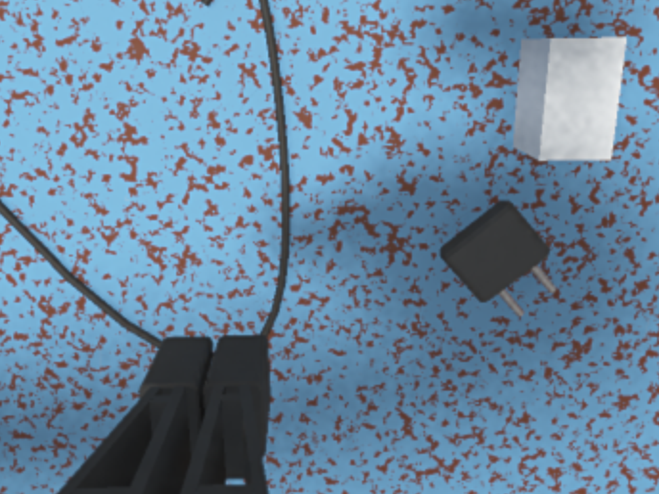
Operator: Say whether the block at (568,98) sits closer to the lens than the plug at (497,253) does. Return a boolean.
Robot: True
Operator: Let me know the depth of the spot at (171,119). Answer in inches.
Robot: Close to 10.0 inches.
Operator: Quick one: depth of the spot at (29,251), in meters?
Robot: Somewhere near 0.276 meters.
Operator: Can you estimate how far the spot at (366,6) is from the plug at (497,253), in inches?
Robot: Somewhere around 5.0 inches.
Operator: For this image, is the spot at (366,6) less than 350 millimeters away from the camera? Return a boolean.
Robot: True
